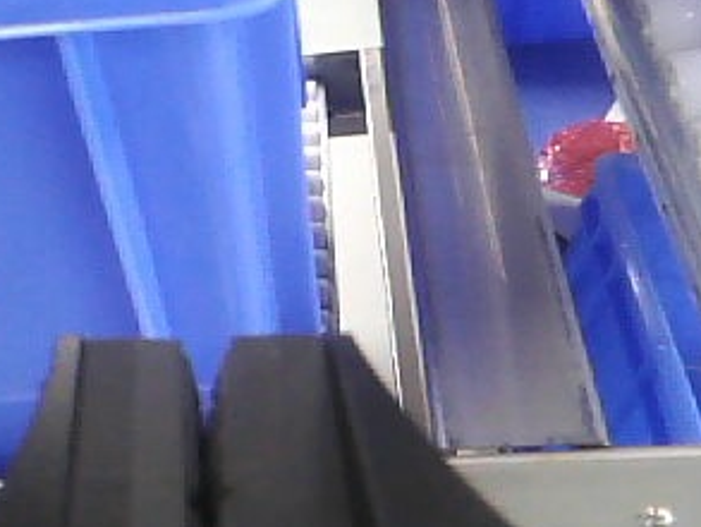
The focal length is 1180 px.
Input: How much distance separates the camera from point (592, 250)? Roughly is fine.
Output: 749 mm
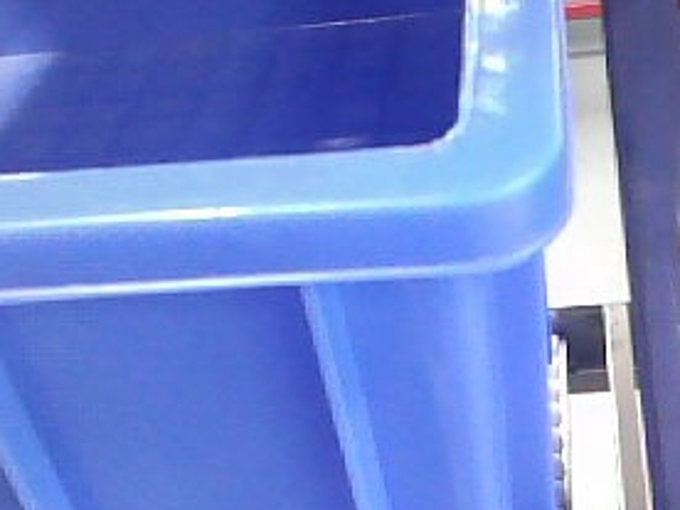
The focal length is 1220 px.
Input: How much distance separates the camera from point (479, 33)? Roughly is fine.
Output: 228 mm
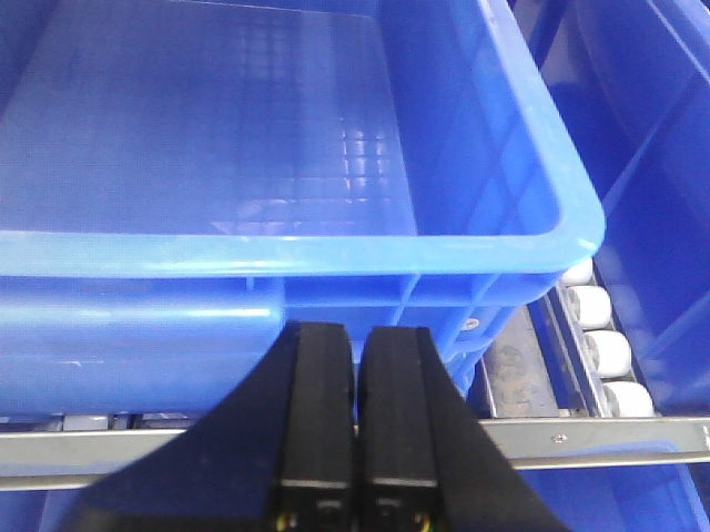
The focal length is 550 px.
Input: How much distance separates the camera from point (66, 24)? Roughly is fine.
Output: 492 mm
